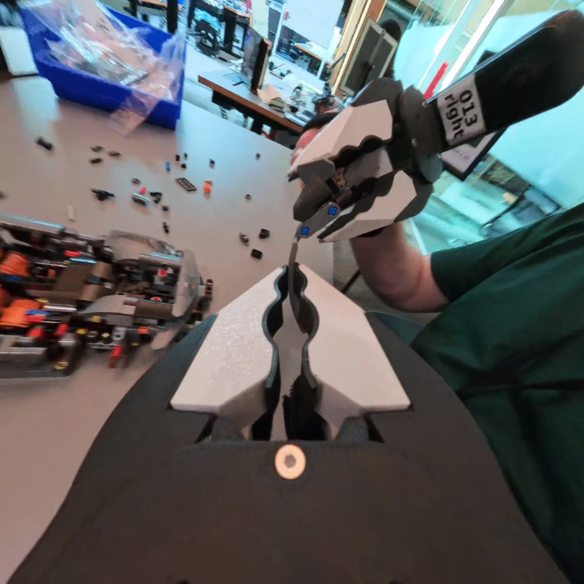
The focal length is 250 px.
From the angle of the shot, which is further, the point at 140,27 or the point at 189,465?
the point at 140,27

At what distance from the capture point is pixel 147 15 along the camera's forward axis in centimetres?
241.1

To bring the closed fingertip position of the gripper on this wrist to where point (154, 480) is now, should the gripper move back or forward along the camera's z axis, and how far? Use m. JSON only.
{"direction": "back", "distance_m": 0.105}

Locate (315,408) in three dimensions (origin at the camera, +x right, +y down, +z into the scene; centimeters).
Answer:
(0.7, 3.6, 7.5)

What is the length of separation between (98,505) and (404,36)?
7.513m

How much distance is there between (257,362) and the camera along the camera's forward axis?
75mm

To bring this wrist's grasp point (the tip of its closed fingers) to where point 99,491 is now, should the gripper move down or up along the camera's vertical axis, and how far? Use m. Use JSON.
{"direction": "down", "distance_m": 0.055}

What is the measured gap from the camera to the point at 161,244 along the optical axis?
0.241 m

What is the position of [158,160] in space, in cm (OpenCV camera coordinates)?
(-22.1, -21.9, 40.8)

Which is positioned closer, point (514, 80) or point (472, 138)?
point (514, 80)

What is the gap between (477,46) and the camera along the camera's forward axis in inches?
114.94

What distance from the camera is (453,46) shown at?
361.8 centimetres

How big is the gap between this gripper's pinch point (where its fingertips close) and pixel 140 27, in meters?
0.756

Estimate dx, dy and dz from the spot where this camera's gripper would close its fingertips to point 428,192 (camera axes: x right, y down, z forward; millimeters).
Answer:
(114, -68, 53)

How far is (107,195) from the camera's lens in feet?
1.013

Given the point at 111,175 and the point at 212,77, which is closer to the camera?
the point at 111,175

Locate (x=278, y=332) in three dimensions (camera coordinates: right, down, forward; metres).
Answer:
(-0.015, 0.046, 0.276)

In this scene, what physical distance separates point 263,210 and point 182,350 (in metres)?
0.383

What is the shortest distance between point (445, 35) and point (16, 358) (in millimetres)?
5866

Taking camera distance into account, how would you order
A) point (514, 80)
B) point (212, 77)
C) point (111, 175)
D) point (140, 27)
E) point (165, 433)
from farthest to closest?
point (212, 77), point (140, 27), point (111, 175), point (514, 80), point (165, 433)

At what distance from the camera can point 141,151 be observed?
405 mm

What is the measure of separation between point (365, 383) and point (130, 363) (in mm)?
206

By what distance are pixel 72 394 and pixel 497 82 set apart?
14.29 inches

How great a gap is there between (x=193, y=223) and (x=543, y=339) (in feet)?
1.418

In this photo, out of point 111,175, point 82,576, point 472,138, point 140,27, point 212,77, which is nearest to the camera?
point 82,576

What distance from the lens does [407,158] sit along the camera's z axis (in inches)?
7.59

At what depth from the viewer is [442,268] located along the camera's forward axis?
0.411 metres
